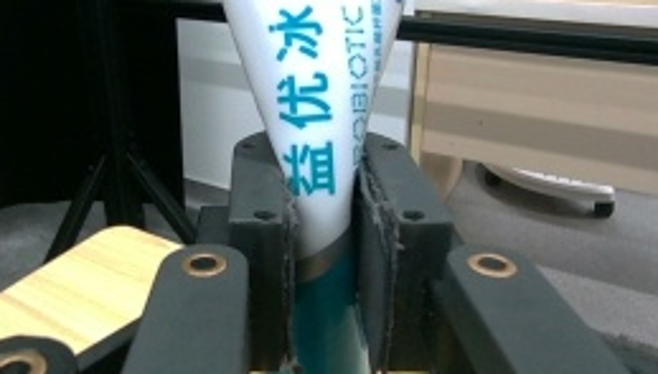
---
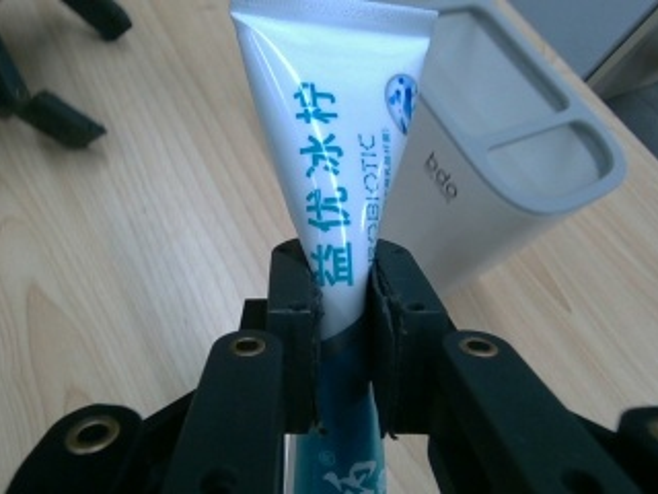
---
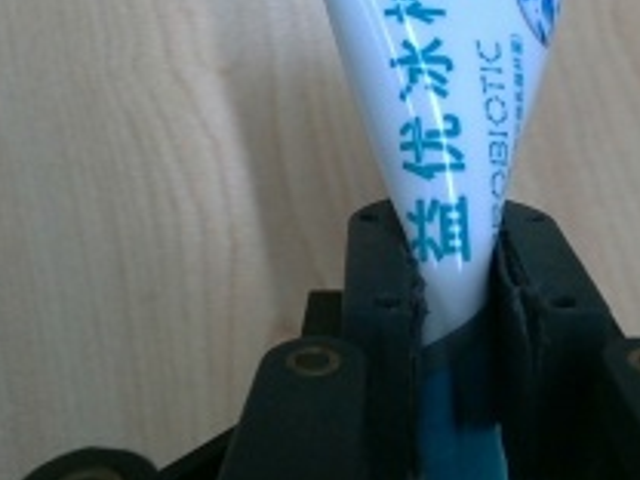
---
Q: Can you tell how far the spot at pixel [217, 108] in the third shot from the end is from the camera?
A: 1563 millimeters
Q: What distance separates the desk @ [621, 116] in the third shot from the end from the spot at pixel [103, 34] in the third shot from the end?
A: 1139 millimeters
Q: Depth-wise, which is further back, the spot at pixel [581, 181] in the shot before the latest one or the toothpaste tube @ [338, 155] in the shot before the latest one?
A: the spot at pixel [581, 181] in the shot before the latest one
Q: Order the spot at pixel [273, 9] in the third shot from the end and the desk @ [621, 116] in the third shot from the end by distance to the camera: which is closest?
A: the spot at pixel [273, 9] in the third shot from the end
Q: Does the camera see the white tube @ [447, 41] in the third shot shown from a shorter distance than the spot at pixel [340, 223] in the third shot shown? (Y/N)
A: Y
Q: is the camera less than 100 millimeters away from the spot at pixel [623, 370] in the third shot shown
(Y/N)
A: Y
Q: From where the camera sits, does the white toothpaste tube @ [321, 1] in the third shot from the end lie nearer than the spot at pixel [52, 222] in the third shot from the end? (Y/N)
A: Y
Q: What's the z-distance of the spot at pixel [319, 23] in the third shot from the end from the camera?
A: 86 millimeters
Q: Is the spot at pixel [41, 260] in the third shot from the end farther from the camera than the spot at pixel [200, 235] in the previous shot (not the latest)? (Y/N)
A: Y
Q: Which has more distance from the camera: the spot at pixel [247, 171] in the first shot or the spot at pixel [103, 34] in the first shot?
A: the spot at pixel [103, 34] in the first shot
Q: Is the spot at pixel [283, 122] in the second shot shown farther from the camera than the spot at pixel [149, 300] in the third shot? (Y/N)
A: N
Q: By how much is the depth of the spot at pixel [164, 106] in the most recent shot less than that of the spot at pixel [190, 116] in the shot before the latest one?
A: 151 millimeters
